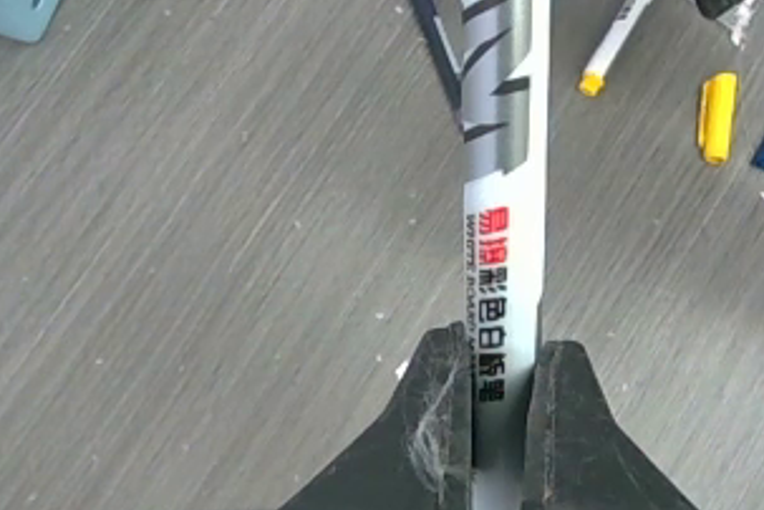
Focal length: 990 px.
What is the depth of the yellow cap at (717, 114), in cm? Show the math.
True size ≈ 4.2 cm
Opposite edges: (717, 77), (717, 165)
Size in the image = 165 - 77 = 88 px
Distance = focal length × true size / size in the image = 990 × 4.2 / 88 = 47.2 cm
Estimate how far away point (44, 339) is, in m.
0.423
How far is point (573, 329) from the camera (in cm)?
43.9
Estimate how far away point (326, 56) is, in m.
0.460
